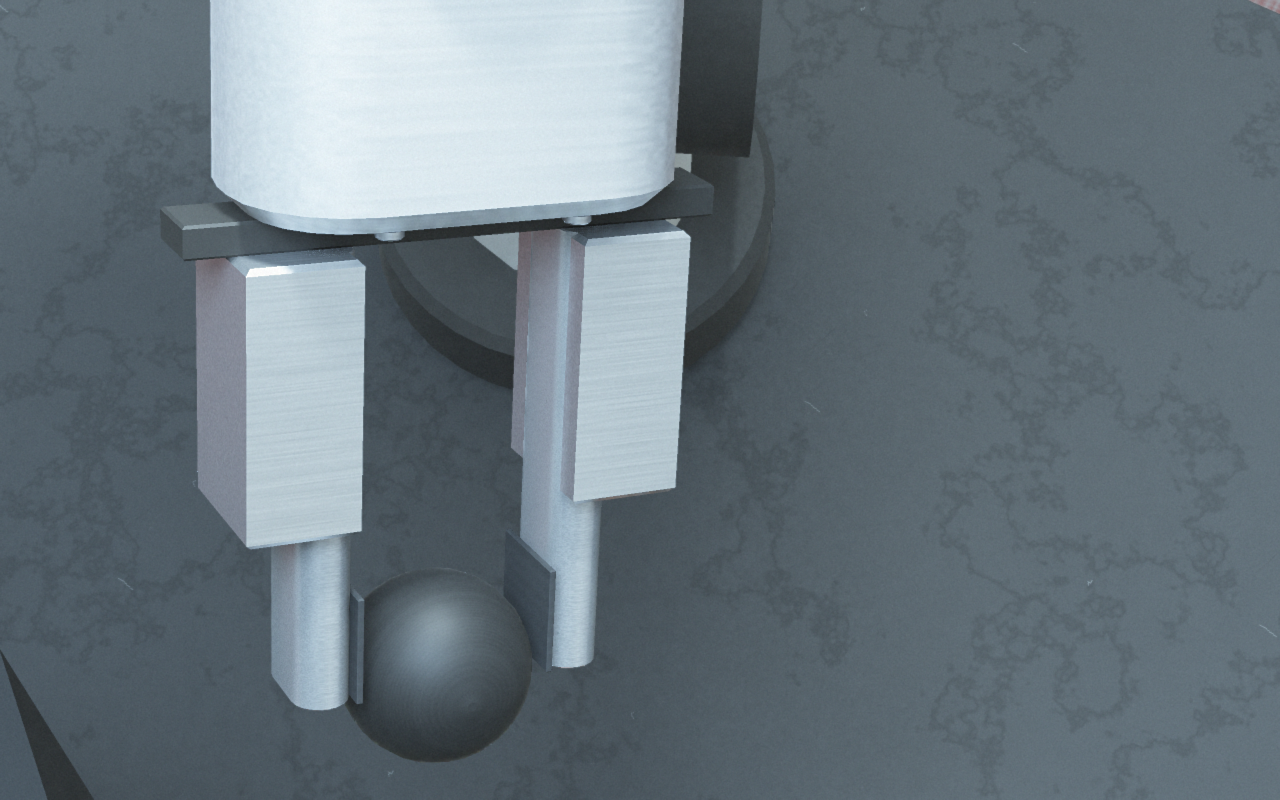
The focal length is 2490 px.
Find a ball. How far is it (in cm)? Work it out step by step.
Location: (440, 665)
Edges: (425, 761), (460, 571)
Apparent size = √((460 - 425)² + (761 - 571)²) = 193 px
Physical size ≈ 3.5 cm
Depth = focal length × physical size / apparent size = 2490 × 3.5 / 193 = 45.2 cm
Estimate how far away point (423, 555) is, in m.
0.86
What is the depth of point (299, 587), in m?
0.43
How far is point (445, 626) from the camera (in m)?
0.45
